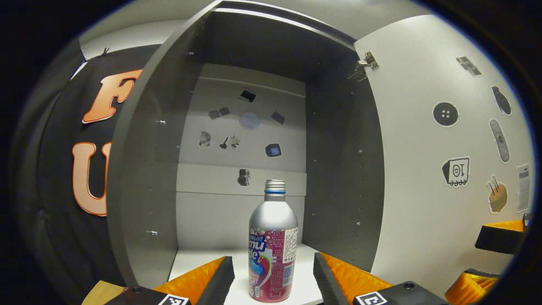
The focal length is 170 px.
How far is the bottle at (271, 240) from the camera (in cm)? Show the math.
Actual size: about 5.7 cm
Endpoints: (248, 240), (297, 241)
Size in pixels = sqrt((297 - 248)^2 + (241 - 240)^2) = 49 px
Distance from the camera = focal length * actual size / size in pixels = 170 * 5.7 / 49 = 19.8 cm
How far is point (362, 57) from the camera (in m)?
0.253
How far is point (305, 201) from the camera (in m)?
0.482
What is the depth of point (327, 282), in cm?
9.5
